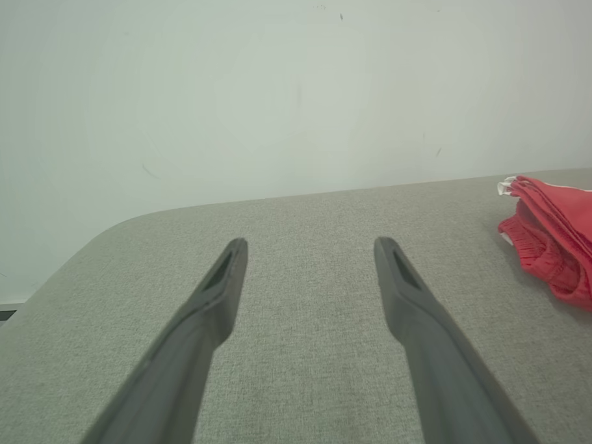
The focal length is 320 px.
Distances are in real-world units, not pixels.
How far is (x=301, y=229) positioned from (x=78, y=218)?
615 millimetres

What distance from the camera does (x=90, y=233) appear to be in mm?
747

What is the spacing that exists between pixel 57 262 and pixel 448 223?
0.886 metres

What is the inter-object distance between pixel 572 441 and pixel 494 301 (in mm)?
107

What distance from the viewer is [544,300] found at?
0.797ft

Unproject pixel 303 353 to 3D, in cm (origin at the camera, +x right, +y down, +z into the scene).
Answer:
(0.6, 10.1, 23.6)

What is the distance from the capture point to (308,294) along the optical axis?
288 millimetres

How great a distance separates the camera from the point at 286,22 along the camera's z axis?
1.861 feet

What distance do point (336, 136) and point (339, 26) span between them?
19.2 centimetres

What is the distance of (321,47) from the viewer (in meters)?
0.582

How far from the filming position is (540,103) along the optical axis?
61.2 cm

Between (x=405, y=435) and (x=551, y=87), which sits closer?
(x=405, y=435)

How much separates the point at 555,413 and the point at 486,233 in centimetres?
19.4

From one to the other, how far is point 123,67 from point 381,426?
0.699 m

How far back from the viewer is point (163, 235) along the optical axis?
1.455 ft

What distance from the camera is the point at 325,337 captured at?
0.245m

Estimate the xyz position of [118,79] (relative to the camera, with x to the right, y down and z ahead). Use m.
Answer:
(-0.336, -0.271, 0.611)

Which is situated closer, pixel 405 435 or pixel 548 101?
pixel 405 435

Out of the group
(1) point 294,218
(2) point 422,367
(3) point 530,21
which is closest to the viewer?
(2) point 422,367

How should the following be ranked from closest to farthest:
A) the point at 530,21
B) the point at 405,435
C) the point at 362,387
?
1. the point at 405,435
2. the point at 362,387
3. the point at 530,21

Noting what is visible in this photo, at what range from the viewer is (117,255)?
0.417 metres

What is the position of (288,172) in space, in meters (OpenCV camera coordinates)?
(-0.014, -0.105, 0.680)

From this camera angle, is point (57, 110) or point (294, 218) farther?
point (57, 110)
